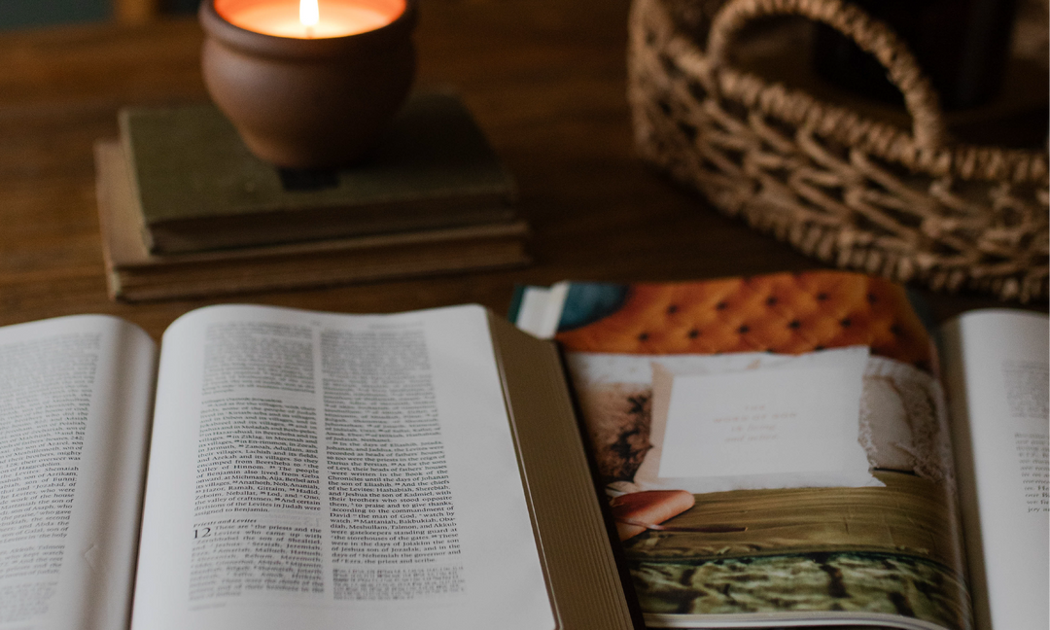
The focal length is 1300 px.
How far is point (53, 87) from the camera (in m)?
0.772
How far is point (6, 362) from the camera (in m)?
0.535
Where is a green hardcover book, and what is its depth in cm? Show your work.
Position in the image: (312, 202)
Opposite edges: (135, 184), (510, 178)
Apparent span = √((510 − 135)² + (184 − 178)²) = 375 px
Real span ≈ 18.0 cm
Depth = focal length × real span ÷ apparent span = 1300 × 18.0 ÷ 375 = 62.4 cm
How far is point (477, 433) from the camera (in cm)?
52.0
